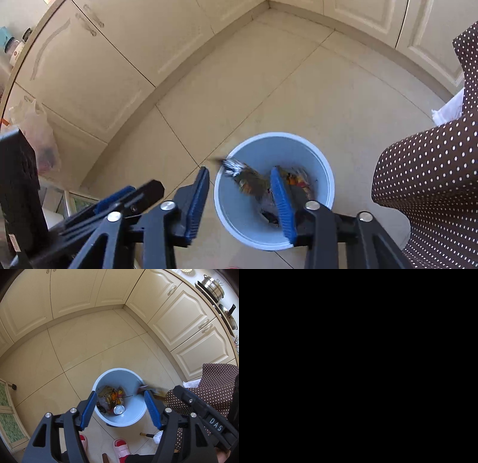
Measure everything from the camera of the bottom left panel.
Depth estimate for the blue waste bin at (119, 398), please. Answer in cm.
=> around 54.8 centimeters
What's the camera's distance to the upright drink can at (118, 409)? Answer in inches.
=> around 18.3 inches
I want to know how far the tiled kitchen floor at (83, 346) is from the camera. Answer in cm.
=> around 64.8 centimeters
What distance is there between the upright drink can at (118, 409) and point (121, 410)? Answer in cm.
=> around 1.8 centimeters
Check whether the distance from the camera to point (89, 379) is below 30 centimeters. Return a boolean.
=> false
